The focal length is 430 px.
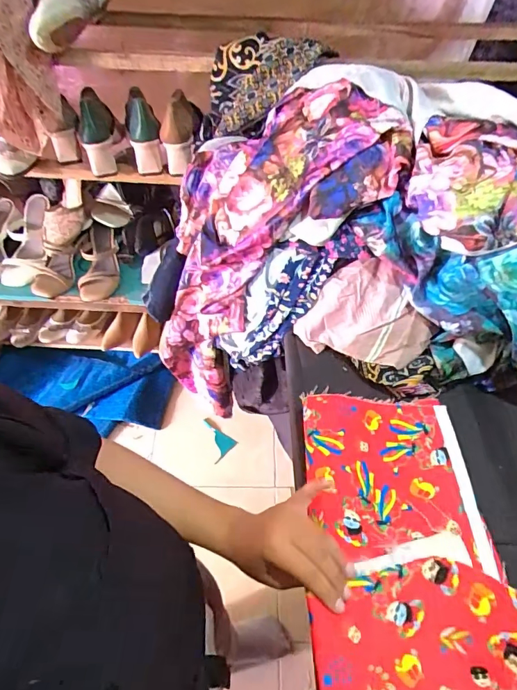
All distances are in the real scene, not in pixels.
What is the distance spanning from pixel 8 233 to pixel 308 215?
0.83m

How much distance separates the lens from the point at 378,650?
0.37m

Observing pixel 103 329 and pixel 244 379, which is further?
pixel 103 329

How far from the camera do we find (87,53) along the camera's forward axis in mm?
735

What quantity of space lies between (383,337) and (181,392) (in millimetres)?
1071

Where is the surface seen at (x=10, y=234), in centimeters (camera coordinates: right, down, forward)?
(-58.8, -26.1, 102.6)

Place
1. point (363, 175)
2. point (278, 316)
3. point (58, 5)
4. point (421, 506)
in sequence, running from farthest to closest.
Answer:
point (58, 5) > point (278, 316) > point (363, 175) > point (421, 506)

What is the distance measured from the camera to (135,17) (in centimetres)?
87.9

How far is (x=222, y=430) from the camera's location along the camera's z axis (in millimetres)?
1477

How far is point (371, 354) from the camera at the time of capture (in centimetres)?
55.7

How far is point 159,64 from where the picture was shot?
734 mm

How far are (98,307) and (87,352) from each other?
0.57 m

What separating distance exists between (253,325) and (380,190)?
0.26 m

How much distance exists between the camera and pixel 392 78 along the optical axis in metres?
0.60

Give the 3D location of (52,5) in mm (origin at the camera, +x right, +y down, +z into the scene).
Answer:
(-338, -555, 709)

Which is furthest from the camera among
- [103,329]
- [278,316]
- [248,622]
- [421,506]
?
[103,329]

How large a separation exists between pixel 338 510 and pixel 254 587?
3.044 ft

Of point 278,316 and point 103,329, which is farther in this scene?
point 103,329

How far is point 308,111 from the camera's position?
1.950 ft

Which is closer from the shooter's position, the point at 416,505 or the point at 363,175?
the point at 416,505

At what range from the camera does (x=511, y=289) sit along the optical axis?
0.49 metres

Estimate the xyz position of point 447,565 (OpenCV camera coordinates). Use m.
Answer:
(0.174, 0.202, 0.398)

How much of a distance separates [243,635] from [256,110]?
1.23m
